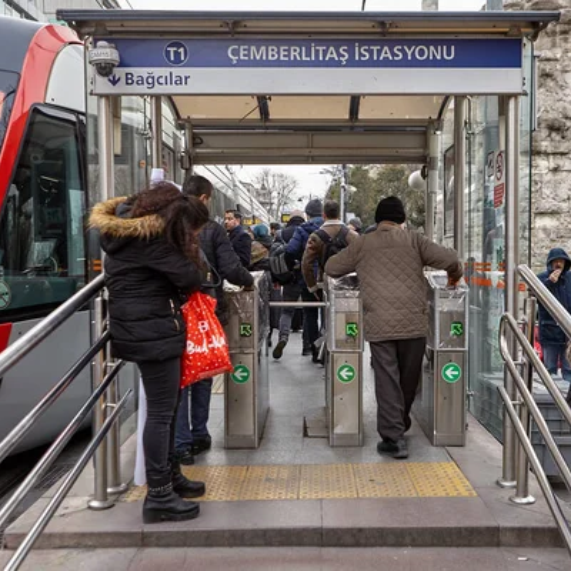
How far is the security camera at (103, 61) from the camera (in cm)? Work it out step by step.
Opposite edges: (104, 40), (104, 77)
Real span ≈ 20.7 cm
Span in pixels = 77 − 40 = 37 px
Focal length ≈ 710 px
Depth = focal length × real span / span in pixels = 710 × 20.7 / 37 = 397.2 cm
